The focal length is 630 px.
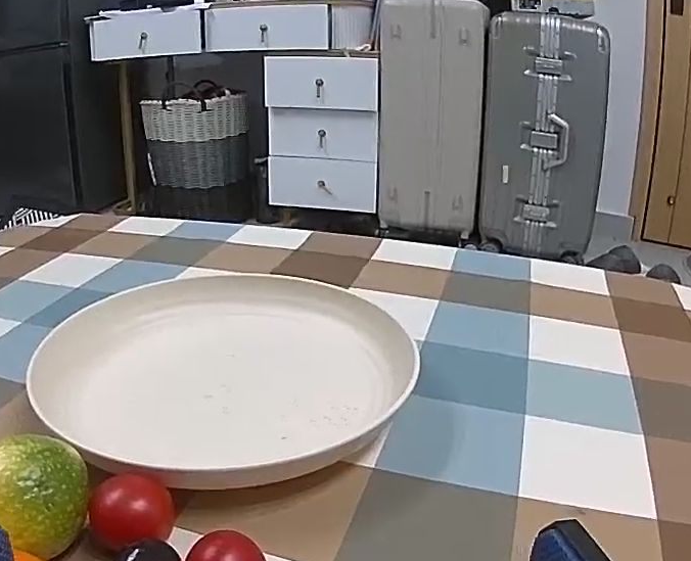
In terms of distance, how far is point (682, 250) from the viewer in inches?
82.24

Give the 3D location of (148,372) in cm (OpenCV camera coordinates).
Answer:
(-10.8, 5.0, 33.2)

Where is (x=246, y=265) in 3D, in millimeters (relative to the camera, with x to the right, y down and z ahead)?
(-78, -13, 497)

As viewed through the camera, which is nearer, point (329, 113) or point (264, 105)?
point (329, 113)

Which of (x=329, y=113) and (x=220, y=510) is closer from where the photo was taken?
(x=220, y=510)

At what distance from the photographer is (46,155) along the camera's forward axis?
209.8 centimetres

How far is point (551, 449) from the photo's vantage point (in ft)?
0.935

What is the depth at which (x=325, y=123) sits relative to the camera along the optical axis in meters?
1.848

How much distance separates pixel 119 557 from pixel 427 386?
19.6cm

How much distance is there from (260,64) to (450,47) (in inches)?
30.98

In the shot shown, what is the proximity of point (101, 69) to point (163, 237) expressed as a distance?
5.938 feet

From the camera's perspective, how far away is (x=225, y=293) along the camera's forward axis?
396 mm

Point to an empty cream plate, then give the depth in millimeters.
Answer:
(223, 377), 329 millimeters

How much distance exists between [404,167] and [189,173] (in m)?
0.686

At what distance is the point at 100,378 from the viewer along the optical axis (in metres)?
0.322

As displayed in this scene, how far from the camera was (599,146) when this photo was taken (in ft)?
5.354

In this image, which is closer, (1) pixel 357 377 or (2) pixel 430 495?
(2) pixel 430 495

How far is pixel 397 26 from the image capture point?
1.679m
